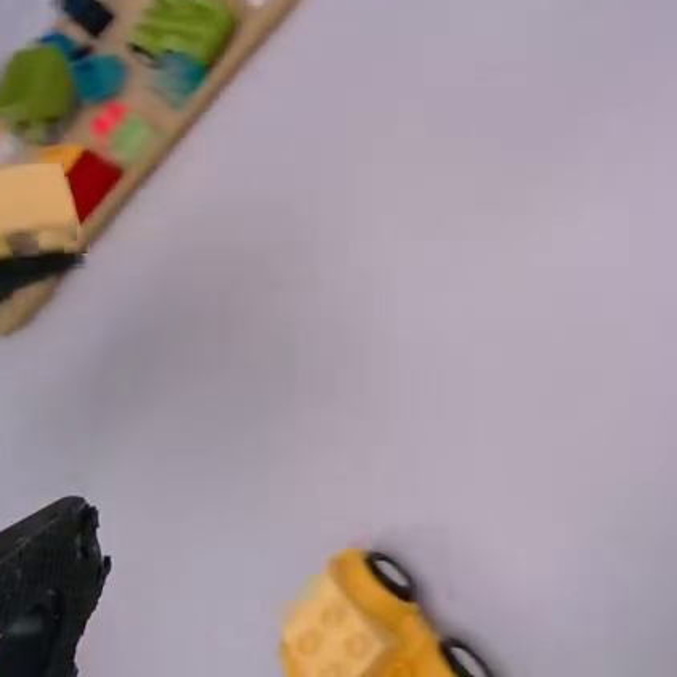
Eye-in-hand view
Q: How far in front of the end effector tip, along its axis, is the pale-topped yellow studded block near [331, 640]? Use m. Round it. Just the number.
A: 0.10
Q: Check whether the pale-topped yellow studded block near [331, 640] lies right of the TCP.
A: no
